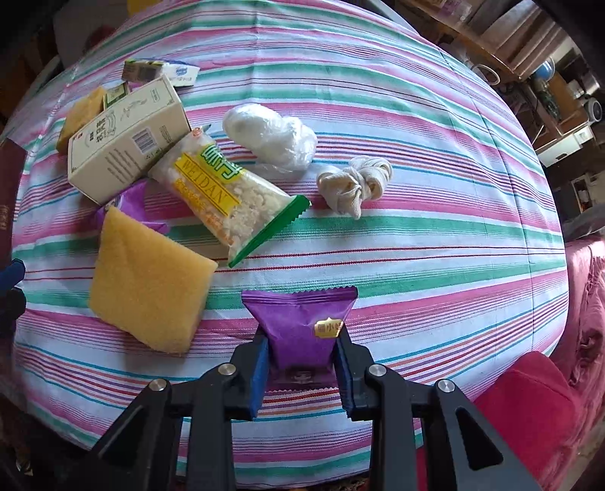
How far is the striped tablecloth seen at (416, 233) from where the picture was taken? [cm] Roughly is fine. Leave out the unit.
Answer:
16
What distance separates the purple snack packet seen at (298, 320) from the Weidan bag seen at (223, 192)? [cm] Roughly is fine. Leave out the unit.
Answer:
8
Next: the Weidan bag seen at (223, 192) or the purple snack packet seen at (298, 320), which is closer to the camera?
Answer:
purple snack packet
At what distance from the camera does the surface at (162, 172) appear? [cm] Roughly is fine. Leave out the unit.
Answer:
13
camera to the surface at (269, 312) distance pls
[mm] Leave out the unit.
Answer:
104
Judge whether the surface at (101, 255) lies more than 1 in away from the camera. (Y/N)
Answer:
Y
